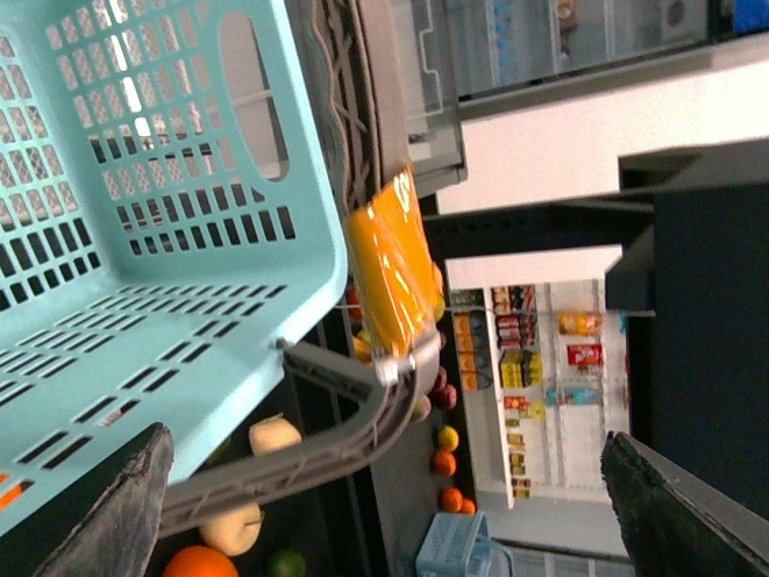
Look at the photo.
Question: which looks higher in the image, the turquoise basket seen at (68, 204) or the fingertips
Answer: the turquoise basket seen at (68, 204)

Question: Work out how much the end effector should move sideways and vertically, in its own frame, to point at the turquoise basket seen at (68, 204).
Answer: left: 207 mm, then down: 48 mm

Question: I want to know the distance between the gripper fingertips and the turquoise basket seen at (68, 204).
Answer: about 380 mm

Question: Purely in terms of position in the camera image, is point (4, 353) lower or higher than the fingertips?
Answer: higher

